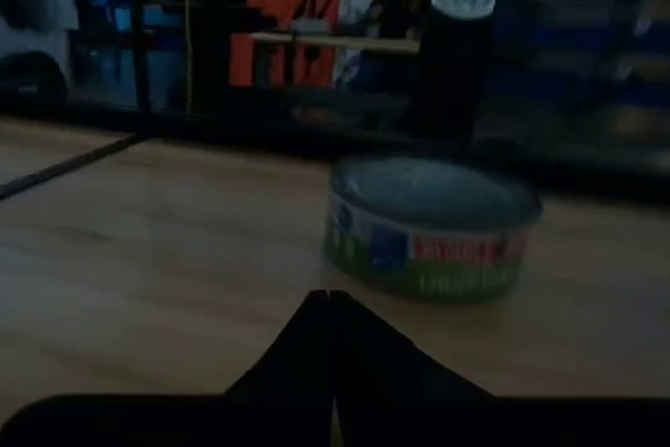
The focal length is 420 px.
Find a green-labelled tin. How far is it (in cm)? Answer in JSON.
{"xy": [431, 220], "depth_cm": 14.1}
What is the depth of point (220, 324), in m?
0.140
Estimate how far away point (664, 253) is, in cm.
19.6
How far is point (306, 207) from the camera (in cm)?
22.9
